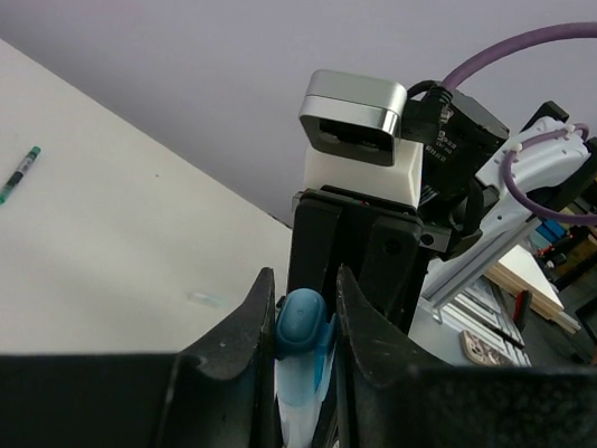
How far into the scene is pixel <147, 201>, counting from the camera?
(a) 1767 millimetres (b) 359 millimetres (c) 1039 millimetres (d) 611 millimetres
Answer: (d) 611 millimetres
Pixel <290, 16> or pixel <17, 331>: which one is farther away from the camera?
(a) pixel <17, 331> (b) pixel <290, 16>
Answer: (b) pixel <290, 16>
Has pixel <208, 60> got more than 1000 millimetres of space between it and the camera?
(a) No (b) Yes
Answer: (a) No
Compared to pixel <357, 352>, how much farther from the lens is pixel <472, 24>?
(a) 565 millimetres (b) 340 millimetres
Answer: (a) 565 millimetres
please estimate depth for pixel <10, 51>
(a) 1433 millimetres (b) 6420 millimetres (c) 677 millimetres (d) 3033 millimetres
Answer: (c) 677 millimetres
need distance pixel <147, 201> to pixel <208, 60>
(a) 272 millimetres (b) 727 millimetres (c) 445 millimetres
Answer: (a) 272 millimetres
